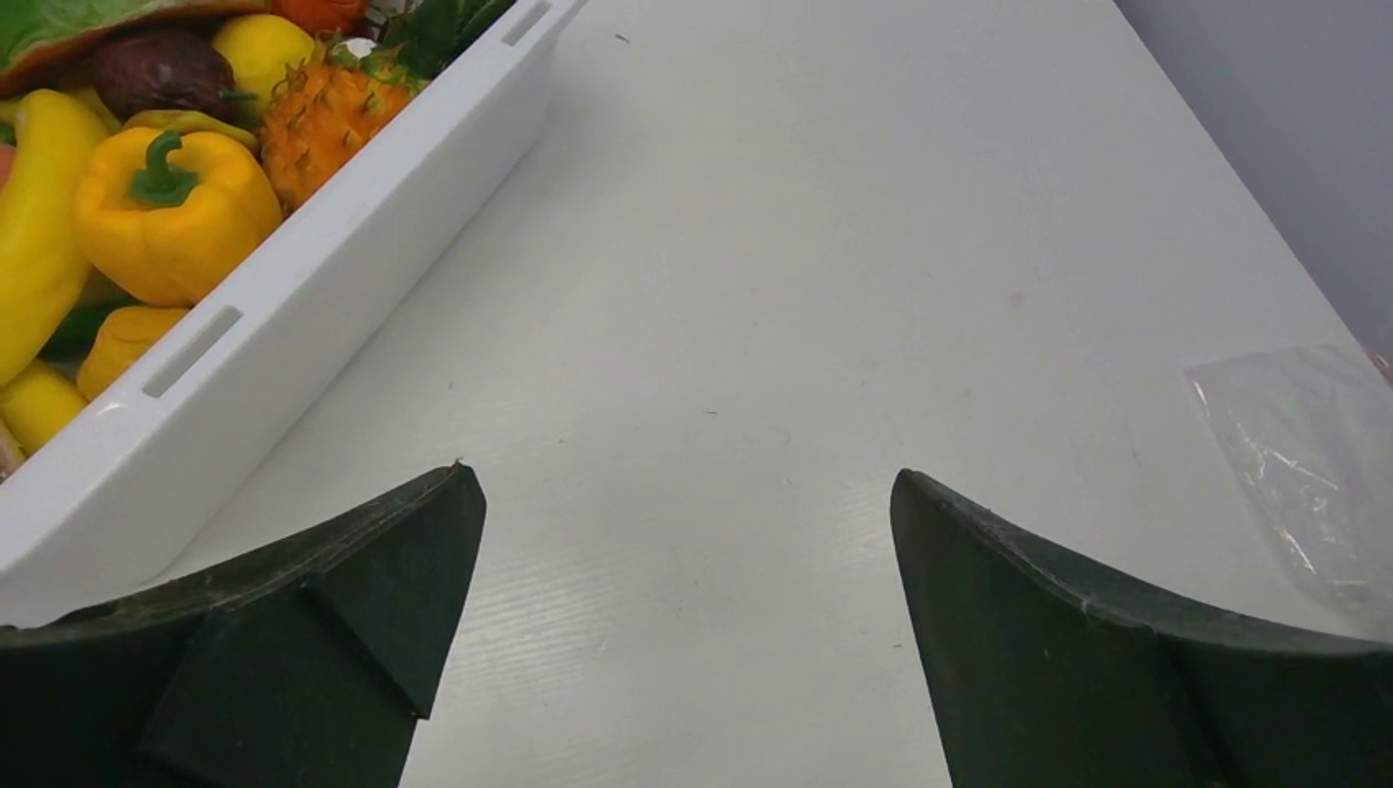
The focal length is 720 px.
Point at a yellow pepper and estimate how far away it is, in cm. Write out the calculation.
Location: (176, 206)
Opposite edges: (103, 271), (234, 140)
Size in pixels = √((234 - 103)² + (271 - 140)²) = 185 px
Actual size ≈ 7.9 cm
Distance from the camera = focal length · actual size / size in pixels = 720 · 7.9 / 185 = 30.7 cm
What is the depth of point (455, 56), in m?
0.364
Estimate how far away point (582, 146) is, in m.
0.498
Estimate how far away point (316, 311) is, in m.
0.295
